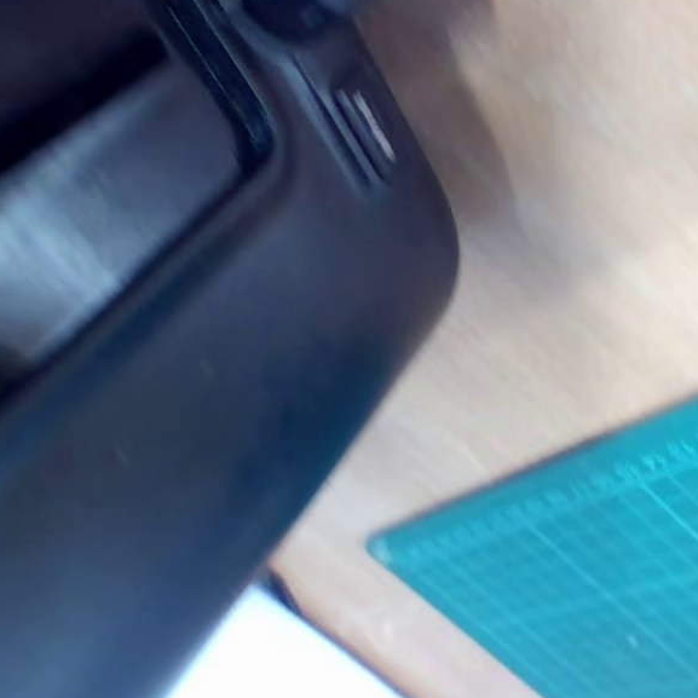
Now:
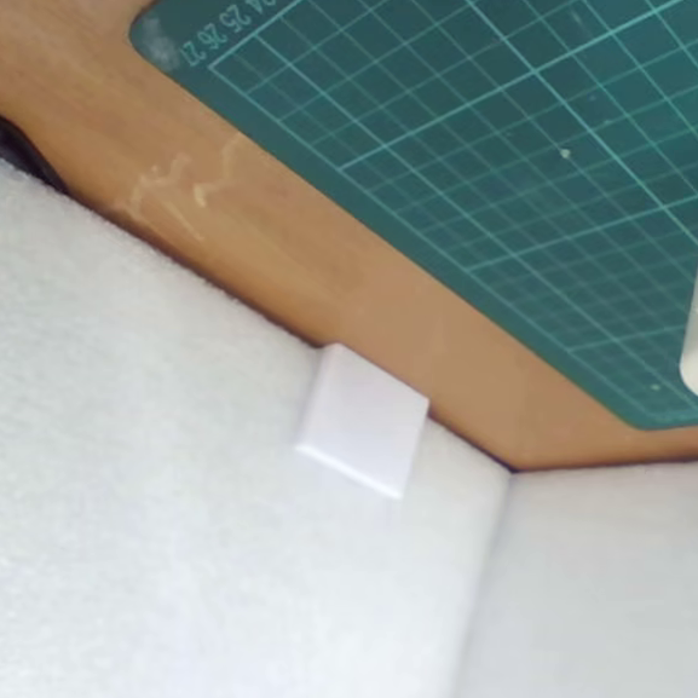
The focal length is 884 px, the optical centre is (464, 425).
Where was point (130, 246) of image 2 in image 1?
[335, 654]
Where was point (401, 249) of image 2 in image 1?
[524, 681]
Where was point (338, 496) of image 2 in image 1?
out of view
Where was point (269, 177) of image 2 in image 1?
[437, 624]
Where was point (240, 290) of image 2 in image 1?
[405, 690]
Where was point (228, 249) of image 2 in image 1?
[401, 662]
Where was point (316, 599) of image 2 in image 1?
out of view
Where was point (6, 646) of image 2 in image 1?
out of view
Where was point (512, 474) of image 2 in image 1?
out of view
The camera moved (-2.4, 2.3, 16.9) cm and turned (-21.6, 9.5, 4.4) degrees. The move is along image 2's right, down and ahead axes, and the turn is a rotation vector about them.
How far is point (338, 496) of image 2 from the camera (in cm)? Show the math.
Same point in image 1: out of view, so can't triangulate
Depth by eye ≈ 51.4 cm
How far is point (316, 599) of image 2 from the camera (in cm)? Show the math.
Same point in image 1: out of view, so can't triangulate
Depth by eye ≈ 49.9 cm
